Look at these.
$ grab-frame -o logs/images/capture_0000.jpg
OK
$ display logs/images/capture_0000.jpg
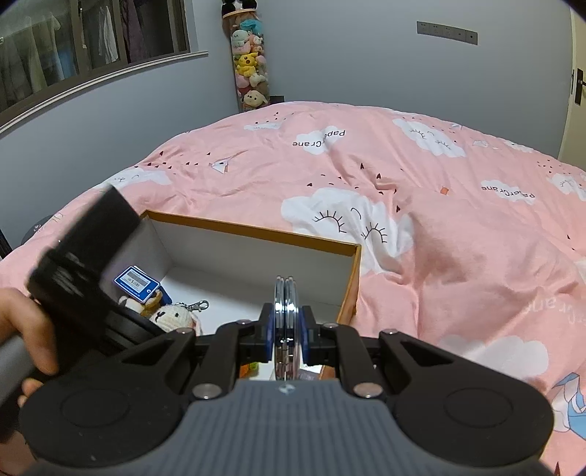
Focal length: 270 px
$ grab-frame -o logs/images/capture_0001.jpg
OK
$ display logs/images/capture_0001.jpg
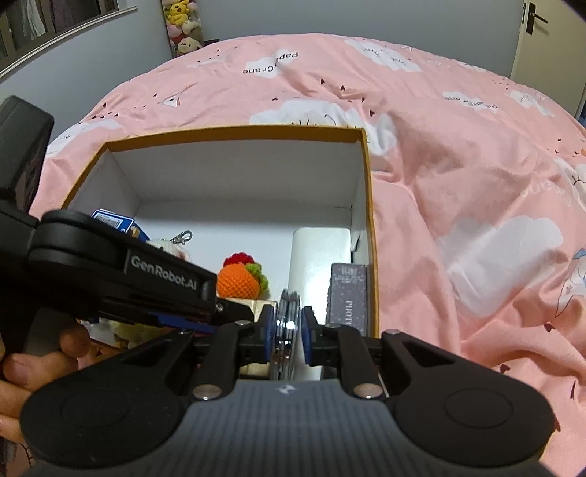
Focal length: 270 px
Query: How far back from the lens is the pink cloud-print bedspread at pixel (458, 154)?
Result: About 26.0cm.
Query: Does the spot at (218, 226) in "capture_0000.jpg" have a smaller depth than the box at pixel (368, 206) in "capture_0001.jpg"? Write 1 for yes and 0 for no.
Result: 0
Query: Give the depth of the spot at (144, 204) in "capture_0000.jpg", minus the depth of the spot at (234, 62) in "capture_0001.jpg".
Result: -17.3cm.
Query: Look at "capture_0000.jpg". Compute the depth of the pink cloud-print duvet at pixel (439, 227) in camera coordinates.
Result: About 31.9cm.
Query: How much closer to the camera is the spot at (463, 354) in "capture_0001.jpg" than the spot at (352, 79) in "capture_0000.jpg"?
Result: 146.4cm.
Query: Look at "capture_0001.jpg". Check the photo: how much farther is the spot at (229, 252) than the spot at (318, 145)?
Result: About 4.9cm.
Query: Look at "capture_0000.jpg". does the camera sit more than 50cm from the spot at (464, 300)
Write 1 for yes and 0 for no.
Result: 0
